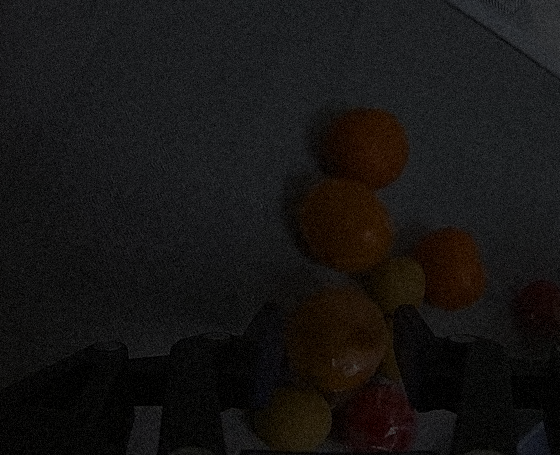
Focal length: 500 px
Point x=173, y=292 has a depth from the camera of 0.19 m.
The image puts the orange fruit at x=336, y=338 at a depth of 0.16 m.
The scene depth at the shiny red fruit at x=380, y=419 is 0.18 m.
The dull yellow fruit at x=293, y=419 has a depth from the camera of 0.17 m.
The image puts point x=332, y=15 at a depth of 0.27 m.
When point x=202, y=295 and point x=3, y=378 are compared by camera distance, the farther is point x=202, y=295.
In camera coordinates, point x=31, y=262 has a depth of 0.17 m.
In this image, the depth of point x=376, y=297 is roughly 0.21 m.
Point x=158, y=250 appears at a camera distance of 0.19 m.
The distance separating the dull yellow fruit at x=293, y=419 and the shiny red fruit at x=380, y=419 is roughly 0.04 m.
